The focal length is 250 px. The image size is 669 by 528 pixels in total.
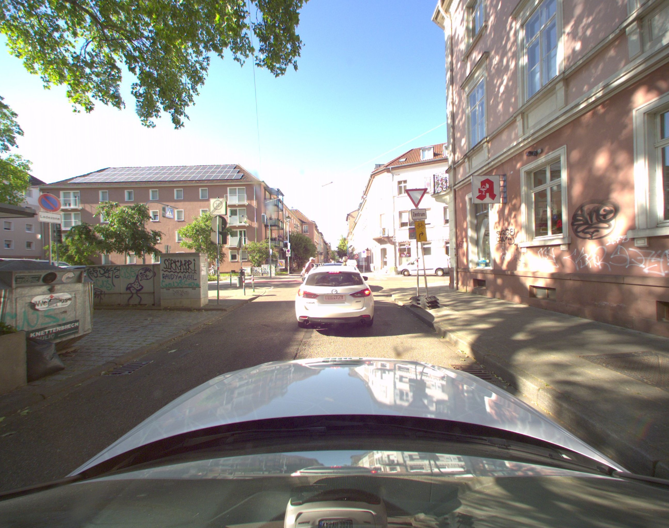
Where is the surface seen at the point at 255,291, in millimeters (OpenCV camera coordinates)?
(-4401, 1508, 13130)

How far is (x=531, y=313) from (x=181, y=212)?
126ft

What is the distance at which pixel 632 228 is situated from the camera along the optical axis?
4216 mm

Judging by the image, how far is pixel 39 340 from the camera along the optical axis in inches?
141

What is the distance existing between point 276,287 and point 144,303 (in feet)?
24.1

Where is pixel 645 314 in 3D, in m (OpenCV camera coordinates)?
(4.94, 0.83, 4.03)

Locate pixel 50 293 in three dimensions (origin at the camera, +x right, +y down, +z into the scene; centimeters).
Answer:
(-474, 51, 411)

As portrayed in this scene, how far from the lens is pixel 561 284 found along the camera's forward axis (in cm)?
551

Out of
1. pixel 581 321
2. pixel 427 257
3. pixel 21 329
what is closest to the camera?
pixel 21 329

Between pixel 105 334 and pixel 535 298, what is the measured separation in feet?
33.4

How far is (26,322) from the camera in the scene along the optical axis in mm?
3743

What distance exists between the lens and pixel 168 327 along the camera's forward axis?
628cm

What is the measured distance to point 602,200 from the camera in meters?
4.69

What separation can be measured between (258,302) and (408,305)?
573 cm

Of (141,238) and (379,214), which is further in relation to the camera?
(379,214)

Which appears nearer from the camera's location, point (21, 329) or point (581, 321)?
point (21, 329)

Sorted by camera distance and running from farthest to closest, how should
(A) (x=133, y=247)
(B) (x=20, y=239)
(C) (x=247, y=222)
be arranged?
(B) (x=20, y=239) → (C) (x=247, y=222) → (A) (x=133, y=247)

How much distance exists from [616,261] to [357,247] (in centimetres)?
5888

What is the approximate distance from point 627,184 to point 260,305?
968cm

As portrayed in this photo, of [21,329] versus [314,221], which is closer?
[21,329]

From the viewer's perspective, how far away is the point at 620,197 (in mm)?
4386

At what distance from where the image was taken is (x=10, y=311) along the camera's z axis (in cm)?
357

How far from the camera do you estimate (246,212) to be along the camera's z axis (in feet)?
109
